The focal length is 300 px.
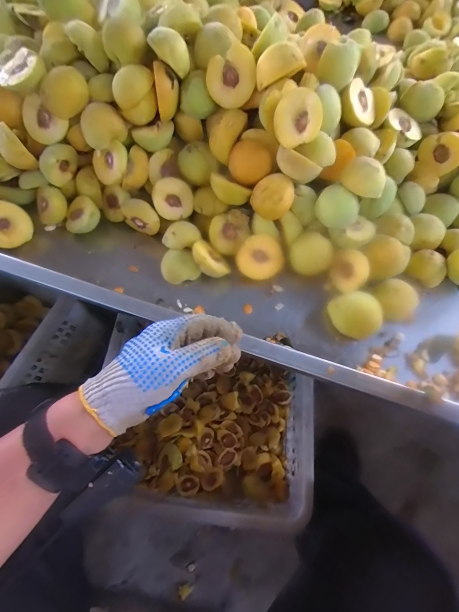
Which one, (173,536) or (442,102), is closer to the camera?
(442,102)

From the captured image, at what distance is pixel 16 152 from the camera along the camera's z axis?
40.9 centimetres

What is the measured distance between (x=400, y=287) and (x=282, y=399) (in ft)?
0.99

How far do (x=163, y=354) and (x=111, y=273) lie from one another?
25.7 centimetres

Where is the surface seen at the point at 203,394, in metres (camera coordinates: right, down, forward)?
(-0.049, 0.169, 0.576)

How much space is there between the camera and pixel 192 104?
414 millimetres

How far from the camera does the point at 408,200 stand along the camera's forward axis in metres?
0.47

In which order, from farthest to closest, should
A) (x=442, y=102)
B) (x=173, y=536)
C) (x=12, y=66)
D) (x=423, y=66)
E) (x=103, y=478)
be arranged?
1. (x=173, y=536)
2. (x=423, y=66)
3. (x=442, y=102)
4. (x=12, y=66)
5. (x=103, y=478)

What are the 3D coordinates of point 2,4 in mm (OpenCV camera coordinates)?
(-374, -497, 496)

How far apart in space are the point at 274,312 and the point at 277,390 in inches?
9.25

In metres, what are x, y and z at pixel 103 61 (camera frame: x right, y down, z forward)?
(-0.176, -0.341, 0.420)

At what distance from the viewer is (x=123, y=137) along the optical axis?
0.42 metres

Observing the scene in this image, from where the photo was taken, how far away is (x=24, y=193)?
480 mm

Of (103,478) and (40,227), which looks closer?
(103,478)

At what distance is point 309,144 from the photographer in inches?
15.47

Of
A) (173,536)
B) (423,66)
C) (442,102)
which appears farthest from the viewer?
(173,536)

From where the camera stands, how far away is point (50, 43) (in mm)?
398

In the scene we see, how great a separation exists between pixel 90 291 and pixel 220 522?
372 mm

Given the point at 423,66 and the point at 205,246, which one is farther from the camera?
the point at 423,66

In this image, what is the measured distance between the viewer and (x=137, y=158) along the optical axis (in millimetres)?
433

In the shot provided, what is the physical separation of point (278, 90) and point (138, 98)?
0.18 m

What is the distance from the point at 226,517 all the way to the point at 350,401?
43.3 cm

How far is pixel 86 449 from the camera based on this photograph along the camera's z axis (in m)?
0.26
